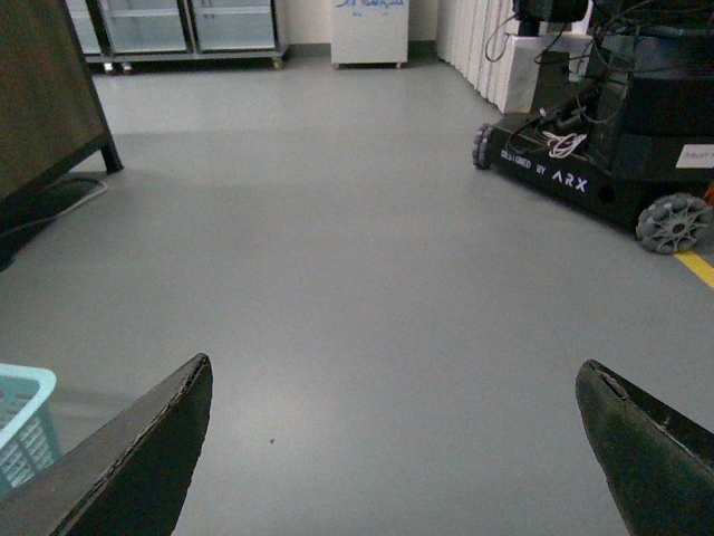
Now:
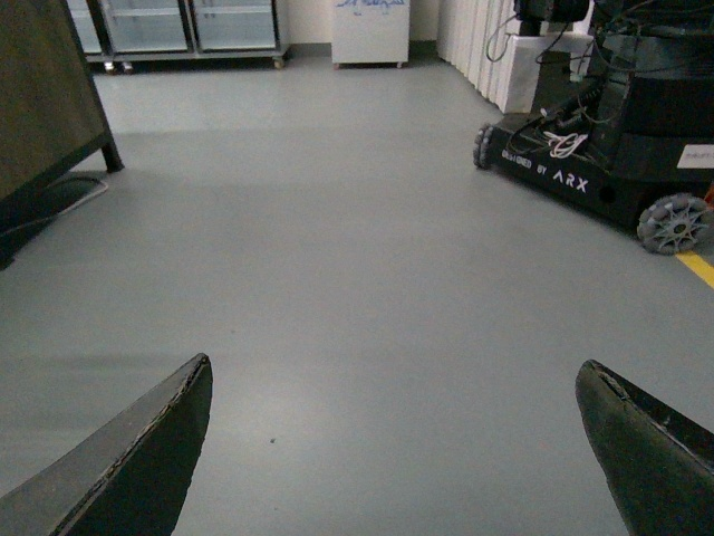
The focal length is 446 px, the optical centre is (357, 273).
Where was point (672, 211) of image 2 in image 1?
[671, 211]
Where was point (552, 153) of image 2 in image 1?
[551, 153]
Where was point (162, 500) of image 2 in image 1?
on the gripper
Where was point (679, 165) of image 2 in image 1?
[678, 165]
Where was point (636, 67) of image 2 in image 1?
[634, 67]
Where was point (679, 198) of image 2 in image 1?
[678, 197]
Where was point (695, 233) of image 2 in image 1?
[694, 233]
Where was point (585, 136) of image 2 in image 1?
[584, 136]
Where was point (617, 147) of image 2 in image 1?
[616, 147]
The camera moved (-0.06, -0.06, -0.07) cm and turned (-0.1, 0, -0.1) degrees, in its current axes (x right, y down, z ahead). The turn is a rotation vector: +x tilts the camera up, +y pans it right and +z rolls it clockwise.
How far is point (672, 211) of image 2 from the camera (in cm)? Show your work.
In image 1: (671, 211)
Lens distortion: small
Without the rotation = (671, 211) rotated by (0.1, 0, 0.1) degrees = (671, 211)
Disparity in x = 671 - 672 = -1 px, too small to triangulate
Depth ~ 99.7 cm
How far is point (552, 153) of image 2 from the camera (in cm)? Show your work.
In image 1: (551, 153)
Lens distortion: small
Without the rotation = (551, 153) rotated by (0.1, 0, 0.1) degrees = (551, 153)
Disparity in x = 551 - 552 = -1 px, too small to triangulate
Depth ~ 121.4 cm
